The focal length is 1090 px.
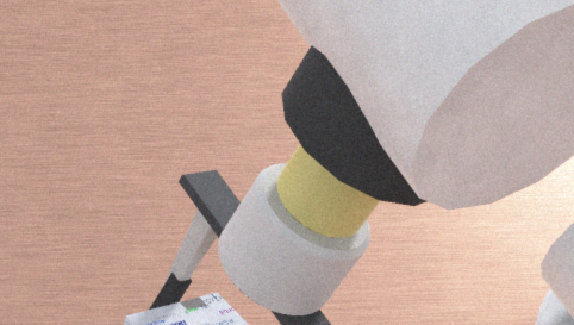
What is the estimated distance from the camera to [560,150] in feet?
1.446

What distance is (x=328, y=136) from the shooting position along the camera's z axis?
43.9 centimetres

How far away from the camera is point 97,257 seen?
3.233 ft

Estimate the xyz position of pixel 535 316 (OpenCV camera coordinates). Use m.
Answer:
(0.214, 0.132, 0.931)

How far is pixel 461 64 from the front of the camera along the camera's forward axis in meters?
0.367

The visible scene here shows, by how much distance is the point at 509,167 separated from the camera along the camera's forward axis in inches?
16.94

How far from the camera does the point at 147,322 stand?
22.16 inches

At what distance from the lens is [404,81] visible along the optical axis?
38.5 centimetres

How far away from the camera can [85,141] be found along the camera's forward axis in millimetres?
1066

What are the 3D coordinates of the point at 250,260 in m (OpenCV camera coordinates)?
(-0.016, 0.044, 0.493)

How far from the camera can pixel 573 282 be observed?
81.2 cm
